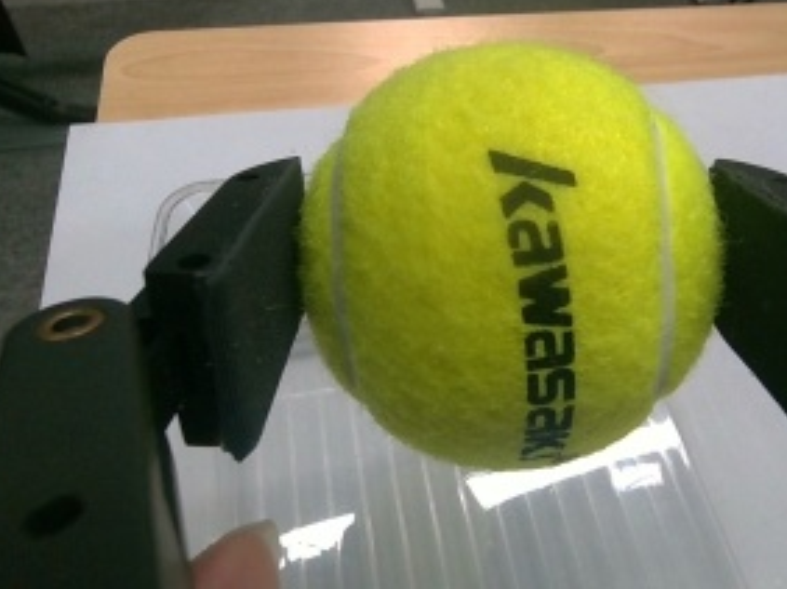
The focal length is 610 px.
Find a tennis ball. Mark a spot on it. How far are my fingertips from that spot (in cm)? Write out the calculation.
Where the fingertips would meet: pixel (492, 228), depth: about 10.8 cm
Tennis ball: pixel (509, 241), depth: about 6.3 cm
Ahead = object depth - fingertip depth = 6.3 - 10.8 = -4.5 cm
Right of the fingertips: about 0.0 cm
Down from the fingertips: about 0.3 cm
Distance = sqrt(ahead^2 + right^2 + down^2) = sqrt((-4.5)^2 + 0.0^2 + 0.3^2) = 4.5 cm
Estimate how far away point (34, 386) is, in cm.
6.1
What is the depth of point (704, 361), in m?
0.229
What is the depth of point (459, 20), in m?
0.390
